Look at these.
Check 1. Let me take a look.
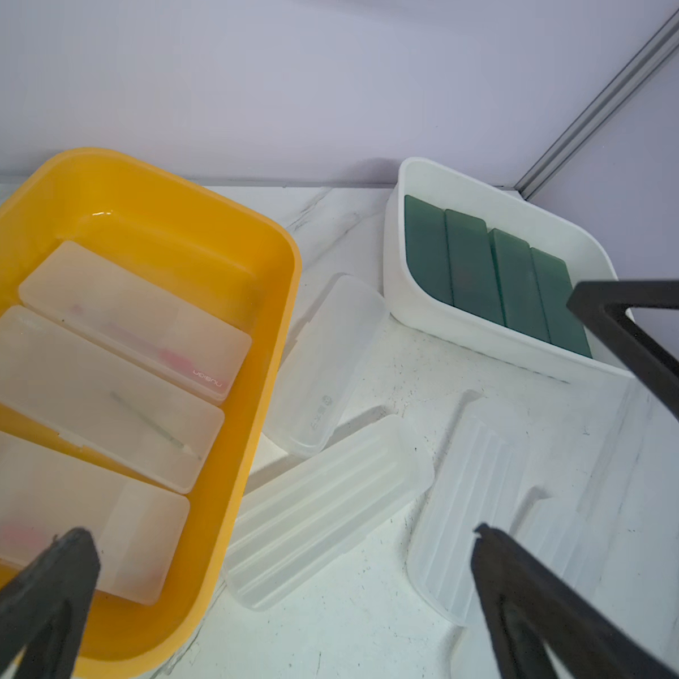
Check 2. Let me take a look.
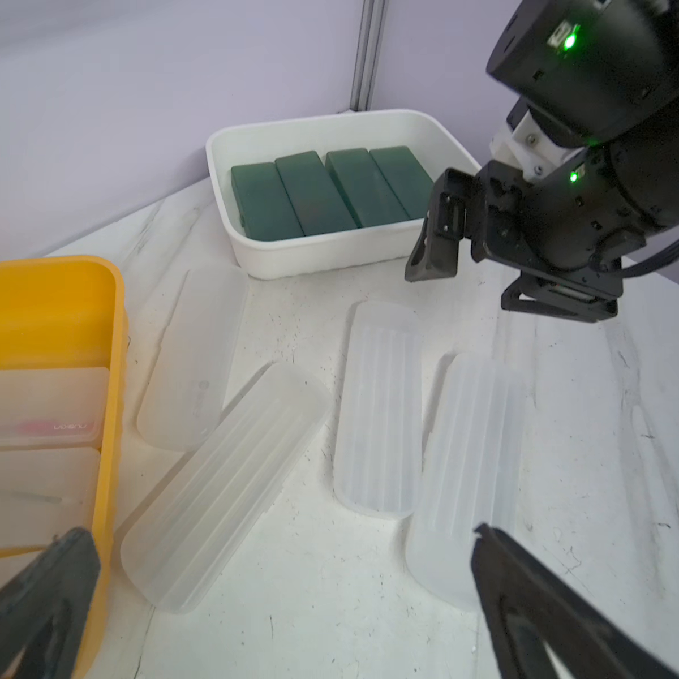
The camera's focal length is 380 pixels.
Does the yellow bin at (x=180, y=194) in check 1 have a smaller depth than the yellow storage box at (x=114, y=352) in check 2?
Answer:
No.
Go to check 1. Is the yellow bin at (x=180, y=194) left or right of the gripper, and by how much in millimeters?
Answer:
left: 113
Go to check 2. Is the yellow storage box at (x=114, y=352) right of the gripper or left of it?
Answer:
left
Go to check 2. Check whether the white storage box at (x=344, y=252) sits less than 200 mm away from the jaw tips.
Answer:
No.
